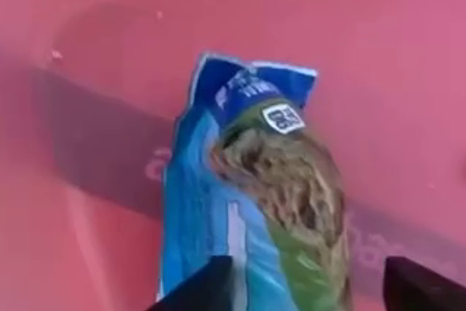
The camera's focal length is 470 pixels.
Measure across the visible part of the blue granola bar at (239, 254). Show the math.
Real size ≈ 4.4 cm
Endpoints: (161, 254), (348, 254)
Size in the image = 348 − 161 = 187 px
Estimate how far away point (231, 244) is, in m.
0.101
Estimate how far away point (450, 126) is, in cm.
13.3
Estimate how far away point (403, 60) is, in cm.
12.9
